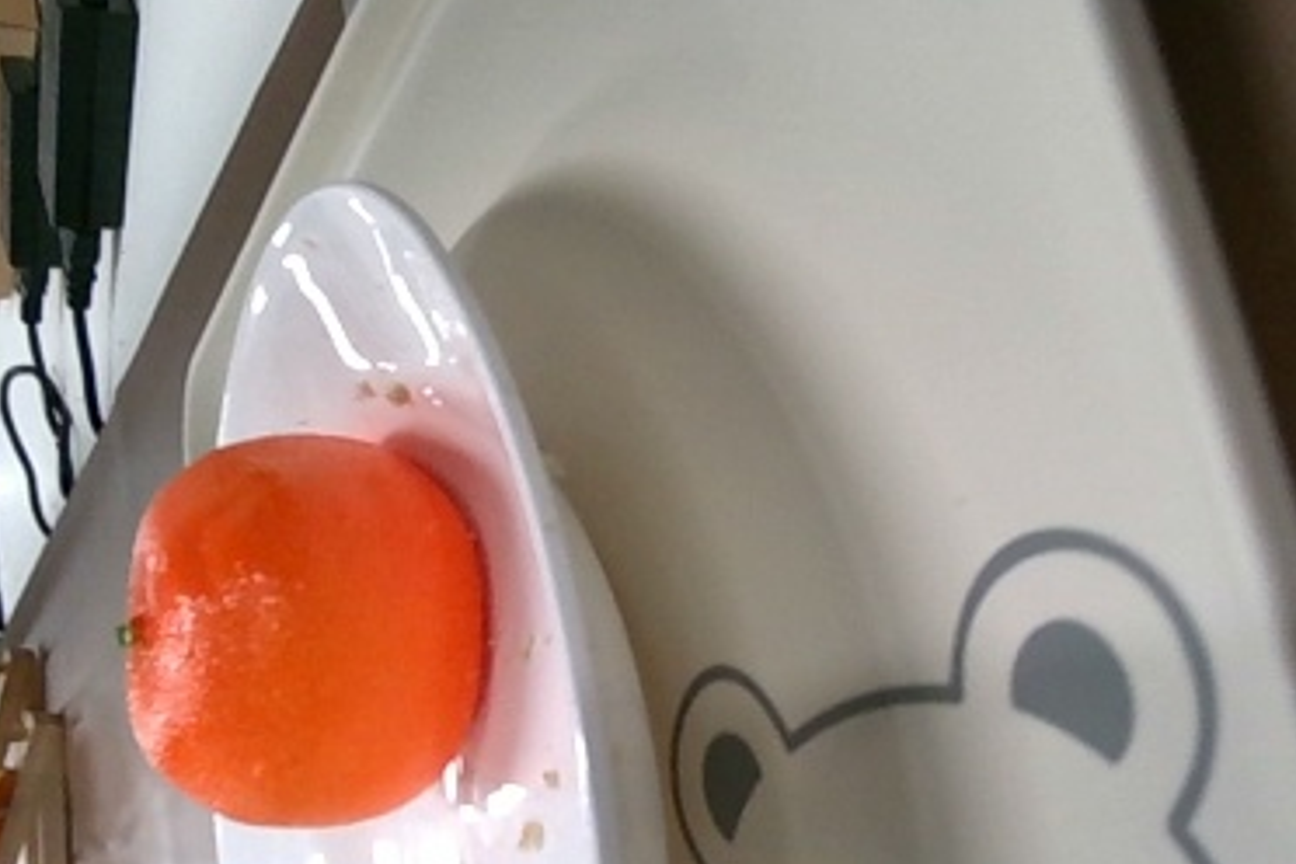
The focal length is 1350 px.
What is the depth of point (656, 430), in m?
0.211
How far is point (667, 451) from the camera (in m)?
0.208
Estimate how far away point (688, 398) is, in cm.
20.2
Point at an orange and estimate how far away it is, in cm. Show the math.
Location: (304, 635)
Edges: (306, 437), (306, 823)
Size in the image = 823 - 437 = 386 px
True size ~ 6.8 cm
Distance = focal length * true size / size in the image = 1350 * 6.8 / 386 = 23.8 cm
